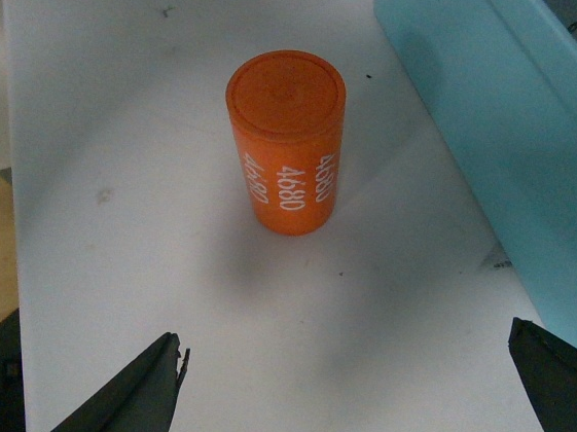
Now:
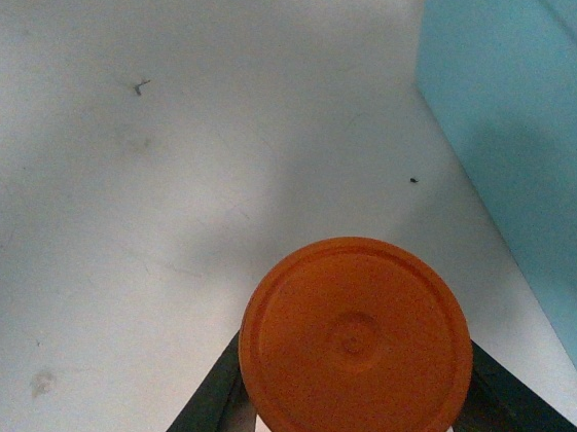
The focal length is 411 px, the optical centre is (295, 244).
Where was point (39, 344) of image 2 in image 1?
[101, 172]
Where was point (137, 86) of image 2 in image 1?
[165, 11]
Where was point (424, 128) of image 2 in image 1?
[376, 43]
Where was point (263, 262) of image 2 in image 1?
hidden
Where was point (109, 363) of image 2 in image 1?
[151, 183]
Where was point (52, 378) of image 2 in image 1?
[110, 193]
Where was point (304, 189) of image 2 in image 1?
hidden
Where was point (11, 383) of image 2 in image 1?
[83, 195]
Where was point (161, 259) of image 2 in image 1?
[186, 122]
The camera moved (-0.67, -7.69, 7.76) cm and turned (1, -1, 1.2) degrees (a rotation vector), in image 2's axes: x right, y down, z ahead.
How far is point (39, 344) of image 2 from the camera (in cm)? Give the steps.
Same point in image 1: (101, 172)
Lens distortion: small
Corrected for the turn = (101, 172) rotated by (-1, 1, -1.2) degrees = (109, 184)
Parallax in y = 184 − 344 = -160 px
Pixels from centre = 184 − 244 = -60 px
Depth = (focal length × move down − pixels from centre × move ahead) / parallax = (411 × (-7.69) − (-60) × 7.76) / (-160) = (-3160.59 − (-465.6)) / (-160) = -2694.99 / (-160) = 16.8 cm
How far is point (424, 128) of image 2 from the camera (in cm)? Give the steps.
Same point in image 1: (376, 43)
Lens distortion: small
Corrected for the turn = (376, 43) rotated by (-1, 1, -1.2) degrees = (379, 49)
Parallax in y = 49 − 128 = -79 px
Pixels from centre = 49 − 244 = -195 px
Depth = (focal length × move down − pixels from centre × move ahead) / parallax = (411 × (-7.69) − (-195) × 7.76) / (-79) = (-3160.59 − (-1513.2)) / (-79) = -1647.39 / (-79) = 20.9 cm
